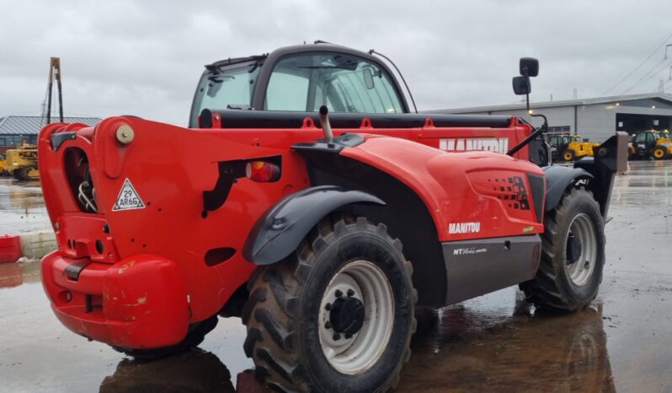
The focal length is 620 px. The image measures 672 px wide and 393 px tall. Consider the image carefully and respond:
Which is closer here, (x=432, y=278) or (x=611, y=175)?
(x=432, y=278)

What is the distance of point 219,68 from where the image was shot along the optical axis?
17.1 ft

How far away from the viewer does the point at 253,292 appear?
3.19 metres

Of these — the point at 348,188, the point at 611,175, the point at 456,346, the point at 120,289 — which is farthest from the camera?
the point at 611,175

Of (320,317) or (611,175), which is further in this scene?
(611,175)

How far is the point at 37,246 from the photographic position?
847cm

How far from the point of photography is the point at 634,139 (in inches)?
1697

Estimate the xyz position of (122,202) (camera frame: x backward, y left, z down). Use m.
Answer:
(-3.00, 1.03, 0.03)

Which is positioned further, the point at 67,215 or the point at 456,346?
the point at 456,346

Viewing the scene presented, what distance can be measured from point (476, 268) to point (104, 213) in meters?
2.33

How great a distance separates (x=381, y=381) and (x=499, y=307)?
92.4 inches

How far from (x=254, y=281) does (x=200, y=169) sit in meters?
0.64

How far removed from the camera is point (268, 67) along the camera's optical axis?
439cm

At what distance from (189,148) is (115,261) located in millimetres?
672

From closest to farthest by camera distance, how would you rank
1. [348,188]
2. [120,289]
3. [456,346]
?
[120,289] < [348,188] < [456,346]

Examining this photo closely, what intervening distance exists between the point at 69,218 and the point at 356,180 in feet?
5.42

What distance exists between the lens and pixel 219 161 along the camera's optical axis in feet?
10.9

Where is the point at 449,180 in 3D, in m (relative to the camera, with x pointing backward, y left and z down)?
(-3.92, -0.71, -0.10)

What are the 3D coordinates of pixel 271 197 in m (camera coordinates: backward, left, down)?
(-3.60, 0.37, 0.01)

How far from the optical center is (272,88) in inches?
174

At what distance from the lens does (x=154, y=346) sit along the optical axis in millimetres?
3115

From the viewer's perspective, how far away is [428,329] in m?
4.85

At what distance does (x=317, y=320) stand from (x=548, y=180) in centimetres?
275
